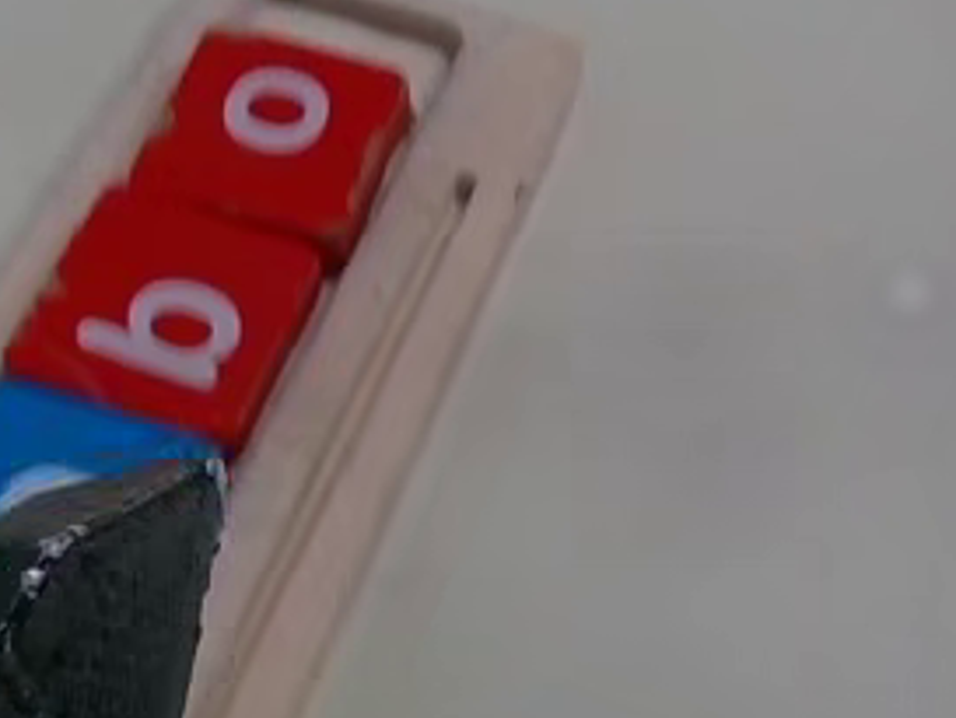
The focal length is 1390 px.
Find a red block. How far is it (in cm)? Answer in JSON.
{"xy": [169, 316], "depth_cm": 17.6}
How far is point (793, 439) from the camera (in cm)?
18.5
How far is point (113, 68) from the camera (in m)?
0.20
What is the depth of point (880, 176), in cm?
20.9
